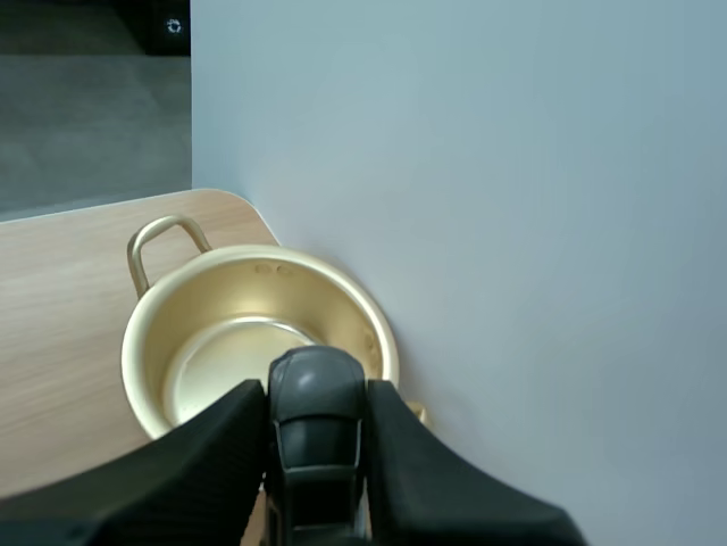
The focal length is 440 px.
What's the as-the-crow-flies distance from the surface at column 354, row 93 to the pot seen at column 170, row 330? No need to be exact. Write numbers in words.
one hundred ninety-seven millimetres

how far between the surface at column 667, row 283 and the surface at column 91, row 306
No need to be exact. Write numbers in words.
three hundred fifty-six millimetres

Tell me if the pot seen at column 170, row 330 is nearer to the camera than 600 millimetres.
yes

